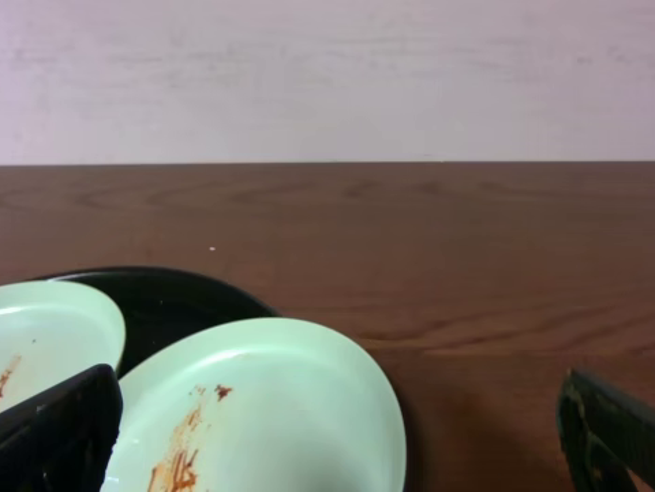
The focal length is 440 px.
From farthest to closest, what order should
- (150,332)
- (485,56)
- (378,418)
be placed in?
(485,56)
(150,332)
(378,418)

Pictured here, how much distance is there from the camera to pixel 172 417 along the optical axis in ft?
0.856

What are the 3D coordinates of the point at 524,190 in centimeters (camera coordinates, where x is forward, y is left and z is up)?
(52.9, -23.8, 6.7)

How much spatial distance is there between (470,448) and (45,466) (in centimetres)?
23.5

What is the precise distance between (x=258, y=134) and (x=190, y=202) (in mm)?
147

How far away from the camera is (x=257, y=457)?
234 mm

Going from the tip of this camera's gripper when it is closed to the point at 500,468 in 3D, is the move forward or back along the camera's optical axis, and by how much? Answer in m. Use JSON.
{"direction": "forward", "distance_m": 0.147}

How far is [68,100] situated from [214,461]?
549 millimetres

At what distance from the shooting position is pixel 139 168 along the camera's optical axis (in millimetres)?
612

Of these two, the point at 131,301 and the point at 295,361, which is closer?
the point at 295,361

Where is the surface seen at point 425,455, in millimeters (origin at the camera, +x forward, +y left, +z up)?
(250, -55, -119)

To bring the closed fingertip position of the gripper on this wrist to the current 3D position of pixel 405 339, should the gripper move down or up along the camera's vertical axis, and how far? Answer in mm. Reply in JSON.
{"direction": "down", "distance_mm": 35}

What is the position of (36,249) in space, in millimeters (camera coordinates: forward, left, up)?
(445, 293, -3)

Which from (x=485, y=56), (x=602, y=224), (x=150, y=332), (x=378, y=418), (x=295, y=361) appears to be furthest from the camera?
(x=485, y=56)

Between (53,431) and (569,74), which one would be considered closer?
(53,431)

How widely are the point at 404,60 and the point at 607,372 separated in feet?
1.366

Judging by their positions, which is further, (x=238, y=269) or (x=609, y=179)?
(x=609, y=179)

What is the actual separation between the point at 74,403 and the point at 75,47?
60.8cm

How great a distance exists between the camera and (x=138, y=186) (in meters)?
0.565

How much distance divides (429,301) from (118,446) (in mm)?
240

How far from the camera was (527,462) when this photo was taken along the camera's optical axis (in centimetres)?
24.5

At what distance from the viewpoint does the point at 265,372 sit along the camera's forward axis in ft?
0.915

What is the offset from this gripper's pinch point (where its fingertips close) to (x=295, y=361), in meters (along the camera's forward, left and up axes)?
(0.185, 0.021, -0.038)

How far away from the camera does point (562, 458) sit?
0.246 meters

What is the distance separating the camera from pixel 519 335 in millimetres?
328

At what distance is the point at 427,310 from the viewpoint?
0.353 metres

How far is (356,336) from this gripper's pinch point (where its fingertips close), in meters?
0.240
